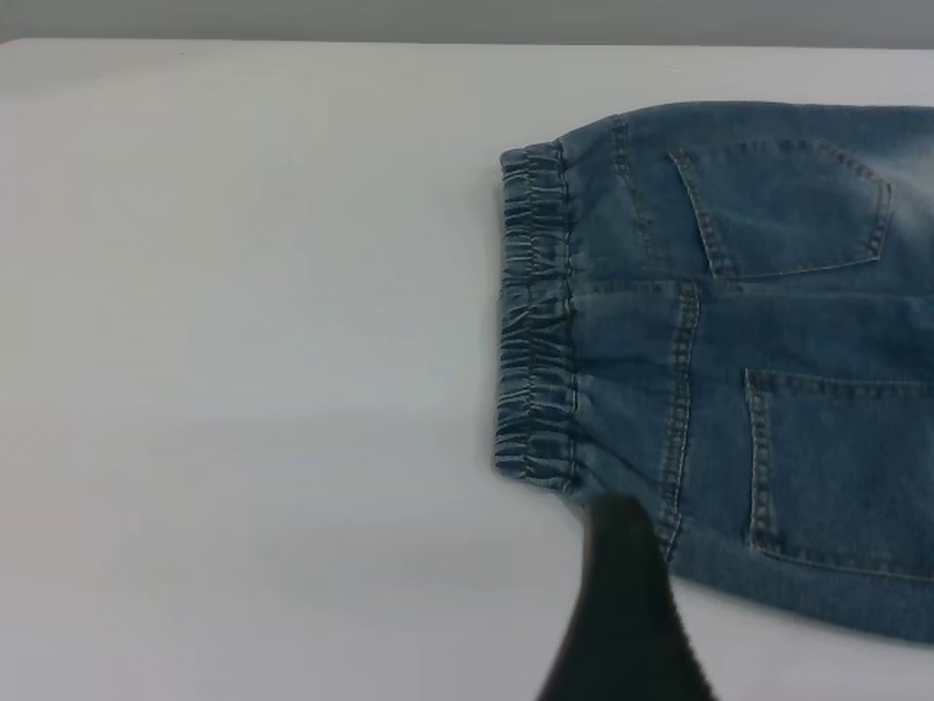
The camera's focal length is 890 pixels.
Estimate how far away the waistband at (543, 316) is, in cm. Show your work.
Actual span ≈ 4.1 cm
Edge pixels: (500, 315), (570, 317)
Span in the image = √((570 - 500)² + (317 - 315)²) = 70 px
Distance from the camera = focal length · actual span / span in the image = 890 · 4.1 / 70 = 52.1 cm
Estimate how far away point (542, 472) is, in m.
0.471
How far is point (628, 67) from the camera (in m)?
0.712
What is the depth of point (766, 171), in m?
0.626
